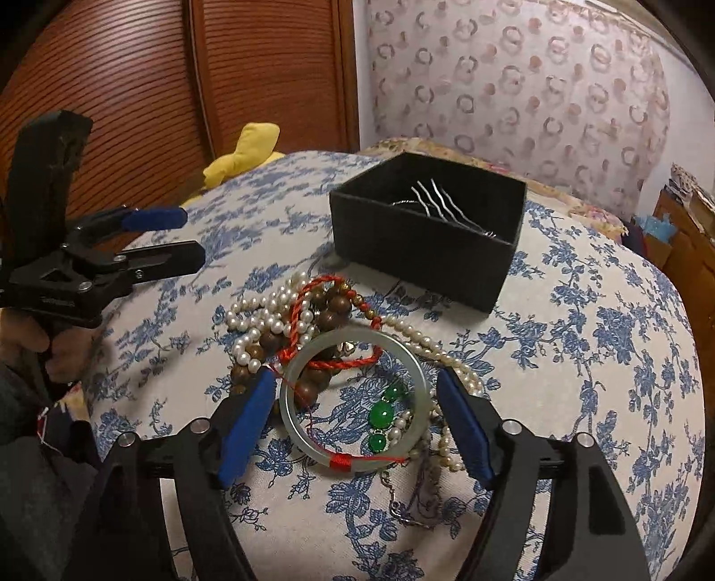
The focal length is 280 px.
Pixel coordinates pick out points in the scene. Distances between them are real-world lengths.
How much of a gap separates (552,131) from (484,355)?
6.729ft

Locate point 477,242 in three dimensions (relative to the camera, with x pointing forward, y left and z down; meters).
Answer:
(0.141, -0.068, -0.033)

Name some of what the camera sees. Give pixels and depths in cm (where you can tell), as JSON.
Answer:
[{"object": "red cord", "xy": [296, 316]}, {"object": "pale jade bangle", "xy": [355, 402]}, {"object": "black open box", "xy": [429, 228], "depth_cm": 15.5}, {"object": "wooden slatted wardrobe", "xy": [134, 90]}, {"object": "yellow plush toy", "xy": [246, 152], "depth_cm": 56.7}]

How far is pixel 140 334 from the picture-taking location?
0.575ft

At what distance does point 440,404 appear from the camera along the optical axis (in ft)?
0.354

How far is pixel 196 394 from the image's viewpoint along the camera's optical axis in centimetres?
14.1

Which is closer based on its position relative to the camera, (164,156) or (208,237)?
(208,237)

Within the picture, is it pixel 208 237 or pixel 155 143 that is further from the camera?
pixel 155 143

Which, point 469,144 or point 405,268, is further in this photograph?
point 469,144

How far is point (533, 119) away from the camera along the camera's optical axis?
1.276 metres

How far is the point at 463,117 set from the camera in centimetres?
157.5

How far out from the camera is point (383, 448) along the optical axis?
118 millimetres

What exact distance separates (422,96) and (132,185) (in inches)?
77.92

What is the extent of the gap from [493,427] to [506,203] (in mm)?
219

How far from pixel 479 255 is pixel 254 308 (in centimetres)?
15.3

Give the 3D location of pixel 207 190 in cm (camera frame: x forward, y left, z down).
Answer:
(54.6, 35.3, -26.3)

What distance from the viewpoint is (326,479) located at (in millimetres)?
110

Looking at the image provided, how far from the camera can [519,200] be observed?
21.1 cm
